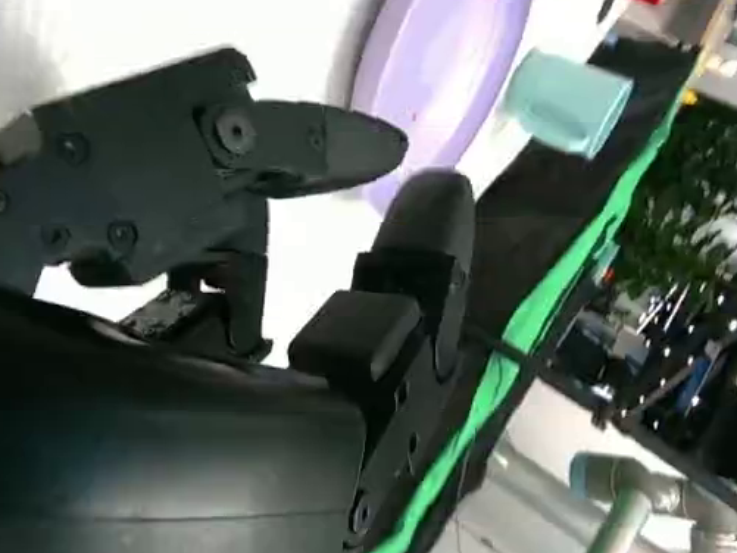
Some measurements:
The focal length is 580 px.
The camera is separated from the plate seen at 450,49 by 15.0 inches.
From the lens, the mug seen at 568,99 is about 20.3 inches away.
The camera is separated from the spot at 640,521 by 52.2 inches.
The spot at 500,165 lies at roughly 26.1 inches from the camera.
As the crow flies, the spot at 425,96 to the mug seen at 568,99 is 7.7 inches.
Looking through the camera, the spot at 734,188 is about 146.5 inches away.
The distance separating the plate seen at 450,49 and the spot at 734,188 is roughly 161.7 inches.
